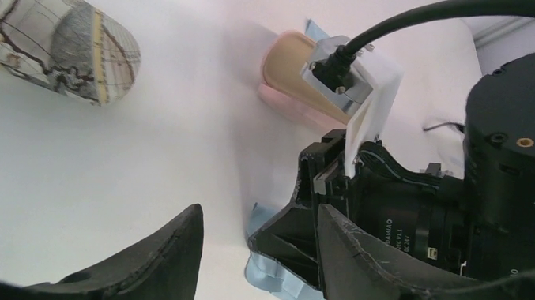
Do I correct left or right to get aligned with the grey map-patterned case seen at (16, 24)? Answer in a sentence. -> The grey map-patterned case is positioned to the gripper's left.
Q: how far are the fingertips from the blue cloth seen at (270, 277)? Answer in a sentence. -> Right now, the blue cloth seen at (270, 277) is 16.2 cm from the gripper tips.
Tell me the along-axis distance from the gripper's tips to the grey map-patterned case. Answer in a sentence. -> The forward offset of the grey map-patterned case from the gripper's fingertips along the gripper's pointing direction is 10.4 cm.
